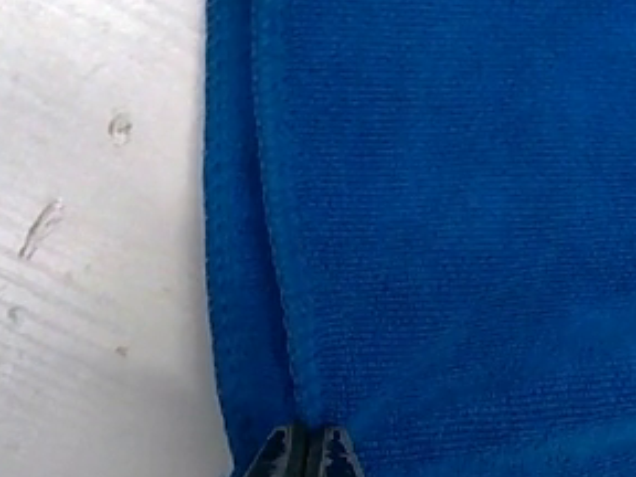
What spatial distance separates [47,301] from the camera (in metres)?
0.155

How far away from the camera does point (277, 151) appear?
15.3cm

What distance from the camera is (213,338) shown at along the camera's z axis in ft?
0.516

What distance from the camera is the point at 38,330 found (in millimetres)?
155

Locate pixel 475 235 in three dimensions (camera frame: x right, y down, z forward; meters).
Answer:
(0.030, 0.000, 0.161)

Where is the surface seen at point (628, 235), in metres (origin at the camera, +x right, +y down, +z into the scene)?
(0.060, -0.001, 0.165)

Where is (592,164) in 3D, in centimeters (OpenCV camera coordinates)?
(5.3, -1.4, 16.4)

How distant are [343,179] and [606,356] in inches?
2.44

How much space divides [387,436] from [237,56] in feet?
0.242

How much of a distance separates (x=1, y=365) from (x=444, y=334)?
81 mm

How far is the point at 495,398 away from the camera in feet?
0.531

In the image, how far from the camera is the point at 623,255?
16.5cm

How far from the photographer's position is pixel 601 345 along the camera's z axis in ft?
0.539

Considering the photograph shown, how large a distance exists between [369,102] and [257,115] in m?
0.021

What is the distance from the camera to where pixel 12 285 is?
6.05 inches

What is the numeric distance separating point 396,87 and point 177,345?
0.203ft

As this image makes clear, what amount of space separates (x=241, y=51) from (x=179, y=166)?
0.90 inches

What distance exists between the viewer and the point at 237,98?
154 mm
